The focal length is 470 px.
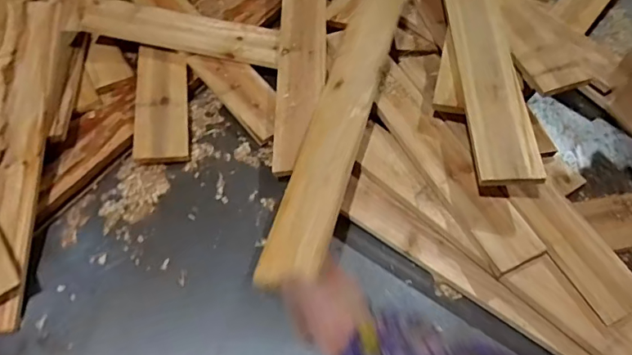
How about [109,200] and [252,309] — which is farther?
[109,200]

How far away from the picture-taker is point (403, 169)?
67.6cm

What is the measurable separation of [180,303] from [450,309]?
0.35 meters

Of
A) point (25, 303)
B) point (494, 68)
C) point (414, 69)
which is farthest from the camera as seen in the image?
point (414, 69)

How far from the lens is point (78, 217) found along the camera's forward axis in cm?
68.1

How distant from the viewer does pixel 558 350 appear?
1.826 ft

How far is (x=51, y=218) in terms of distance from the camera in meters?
0.67

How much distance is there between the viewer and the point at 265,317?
1.997 feet

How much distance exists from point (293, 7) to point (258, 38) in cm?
8.5

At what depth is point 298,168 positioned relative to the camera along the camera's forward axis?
0.65m

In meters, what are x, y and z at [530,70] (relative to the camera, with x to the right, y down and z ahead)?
(0.327, -0.163, 0.711)

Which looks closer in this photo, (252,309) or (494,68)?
(252,309)

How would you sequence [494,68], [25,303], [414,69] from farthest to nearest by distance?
[414,69] → [494,68] → [25,303]

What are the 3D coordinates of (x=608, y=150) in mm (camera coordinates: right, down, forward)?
(466, -44, 741)

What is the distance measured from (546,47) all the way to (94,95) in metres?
0.73

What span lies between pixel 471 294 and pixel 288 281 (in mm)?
236

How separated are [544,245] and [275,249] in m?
0.34

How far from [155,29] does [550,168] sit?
0.68m

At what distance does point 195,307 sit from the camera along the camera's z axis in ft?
2.03

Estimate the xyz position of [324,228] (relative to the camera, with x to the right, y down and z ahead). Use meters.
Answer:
(0.010, 0.062, 0.578)

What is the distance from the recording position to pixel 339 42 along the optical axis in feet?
2.53

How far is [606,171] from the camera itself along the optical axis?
727 mm

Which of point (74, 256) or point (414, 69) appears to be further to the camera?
point (414, 69)
